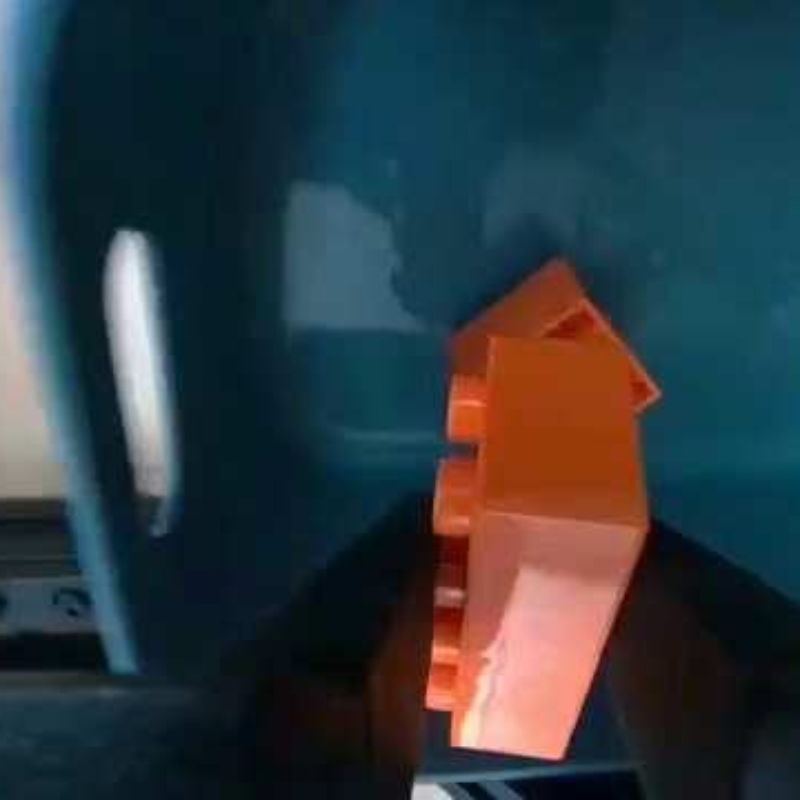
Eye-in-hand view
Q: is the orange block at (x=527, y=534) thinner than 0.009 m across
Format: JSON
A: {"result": false}
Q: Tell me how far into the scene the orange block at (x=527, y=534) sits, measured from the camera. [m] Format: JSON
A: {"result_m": 0.082}
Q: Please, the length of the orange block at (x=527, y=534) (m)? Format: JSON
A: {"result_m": 0.061}
